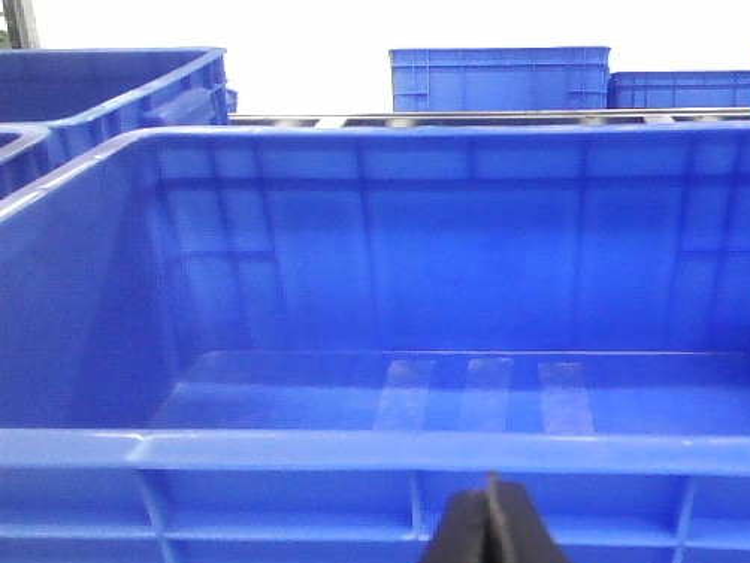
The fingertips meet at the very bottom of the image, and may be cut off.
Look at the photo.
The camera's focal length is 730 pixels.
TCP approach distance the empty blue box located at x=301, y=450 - 7 cm.
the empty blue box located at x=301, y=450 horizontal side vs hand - Left.
